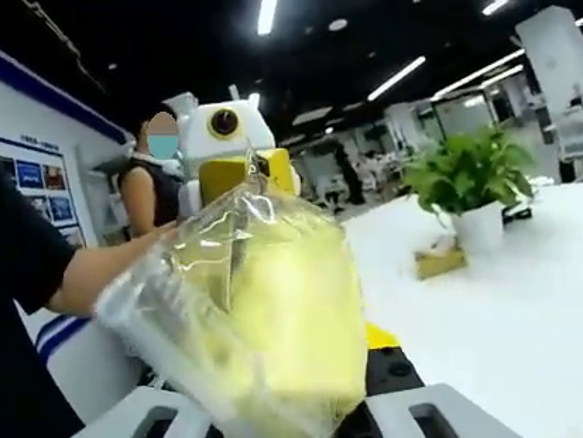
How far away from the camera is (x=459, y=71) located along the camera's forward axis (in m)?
4.183

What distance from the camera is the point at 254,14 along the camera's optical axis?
2484 millimetres

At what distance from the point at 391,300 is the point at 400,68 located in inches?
193.14

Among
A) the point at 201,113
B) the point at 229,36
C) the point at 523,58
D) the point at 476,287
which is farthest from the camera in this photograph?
the point at 523,58

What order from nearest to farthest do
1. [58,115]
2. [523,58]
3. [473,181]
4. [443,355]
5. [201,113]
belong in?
[201,113] → [443,355] → [473,181] → [58,115] → [523,58]

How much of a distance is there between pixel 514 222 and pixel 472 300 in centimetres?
41.7

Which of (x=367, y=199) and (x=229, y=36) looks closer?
(x=229, y=36)

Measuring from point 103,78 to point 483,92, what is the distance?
18.787 ft

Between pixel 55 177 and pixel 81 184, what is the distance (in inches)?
13.22

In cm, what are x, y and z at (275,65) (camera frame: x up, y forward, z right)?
(204.5, 362.3, -21.1)

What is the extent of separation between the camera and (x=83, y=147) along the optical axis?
223.4 cm

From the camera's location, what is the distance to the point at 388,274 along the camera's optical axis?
82.6cm

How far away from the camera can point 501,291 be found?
0.475m

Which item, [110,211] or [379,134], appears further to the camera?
[379,134]

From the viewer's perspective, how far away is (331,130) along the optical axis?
5.324 m

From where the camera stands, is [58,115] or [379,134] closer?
[58,115]

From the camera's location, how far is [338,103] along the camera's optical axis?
515.8cm

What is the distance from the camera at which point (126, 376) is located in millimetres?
1701

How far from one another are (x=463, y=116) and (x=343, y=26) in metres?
2.799

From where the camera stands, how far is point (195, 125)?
0.223m

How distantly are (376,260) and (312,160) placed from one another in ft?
14.565

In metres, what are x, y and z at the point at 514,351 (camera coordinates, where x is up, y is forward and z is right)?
(-0.206, 0.318, 0.325)

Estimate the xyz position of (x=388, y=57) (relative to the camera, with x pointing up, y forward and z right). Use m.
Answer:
(2.534, 4.053, 1.561)
